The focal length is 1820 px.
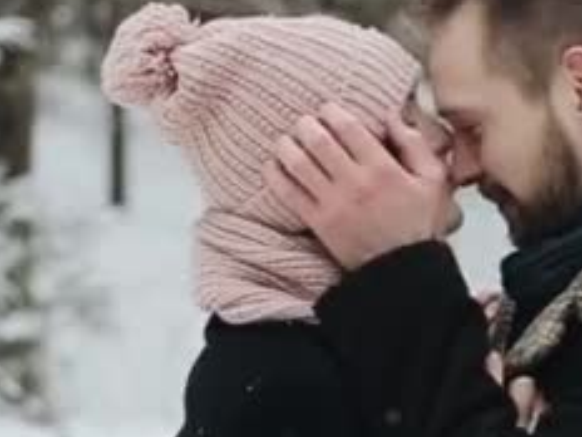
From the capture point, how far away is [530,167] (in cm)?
246

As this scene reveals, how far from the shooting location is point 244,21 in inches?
97.1

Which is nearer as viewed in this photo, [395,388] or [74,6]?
[395,388]

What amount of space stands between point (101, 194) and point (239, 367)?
34652 mm

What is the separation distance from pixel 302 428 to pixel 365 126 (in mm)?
399

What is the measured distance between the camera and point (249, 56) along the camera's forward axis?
7.85ft

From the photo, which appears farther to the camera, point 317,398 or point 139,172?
point 139,172

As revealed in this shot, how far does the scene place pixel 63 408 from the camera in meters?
16.0

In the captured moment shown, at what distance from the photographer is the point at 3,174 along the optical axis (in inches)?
587

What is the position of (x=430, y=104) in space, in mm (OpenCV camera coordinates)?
(200, -165, 2614)

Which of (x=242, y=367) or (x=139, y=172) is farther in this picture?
(x=139, y=172)

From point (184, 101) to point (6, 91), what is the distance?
13041 millimetres

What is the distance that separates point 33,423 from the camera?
530 inches

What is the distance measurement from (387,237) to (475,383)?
0.23 metres

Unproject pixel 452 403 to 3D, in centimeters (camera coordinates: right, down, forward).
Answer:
(20, 23, 221)

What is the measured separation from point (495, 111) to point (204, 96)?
0.39 meters

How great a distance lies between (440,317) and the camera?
227 cm

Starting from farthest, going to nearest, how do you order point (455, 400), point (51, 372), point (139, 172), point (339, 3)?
point (139, 172) → point (339, 3) → point (51, 372) → point (455, 400)

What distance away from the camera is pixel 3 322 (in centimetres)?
1411

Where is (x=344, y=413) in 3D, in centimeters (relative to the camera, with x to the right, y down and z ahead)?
(7, 25, 229)

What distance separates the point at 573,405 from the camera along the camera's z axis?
7.36 ft

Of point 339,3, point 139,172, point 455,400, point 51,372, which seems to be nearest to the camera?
point 455,400

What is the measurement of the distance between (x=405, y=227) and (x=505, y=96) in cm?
25
